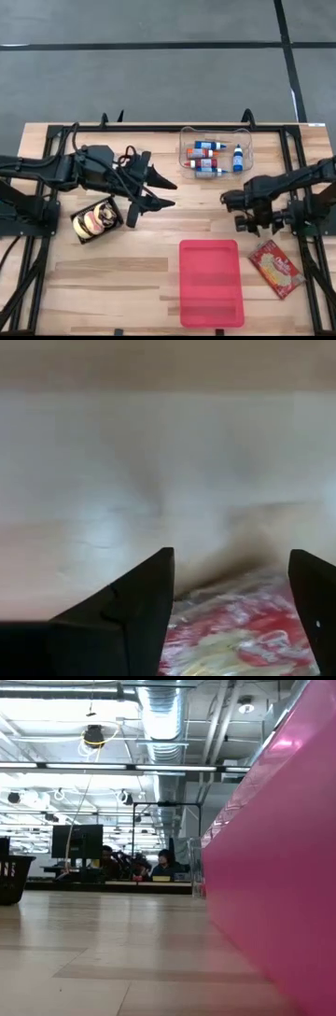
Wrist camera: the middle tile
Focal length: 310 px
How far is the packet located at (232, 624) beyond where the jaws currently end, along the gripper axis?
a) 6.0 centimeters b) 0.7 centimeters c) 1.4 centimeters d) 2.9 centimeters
d
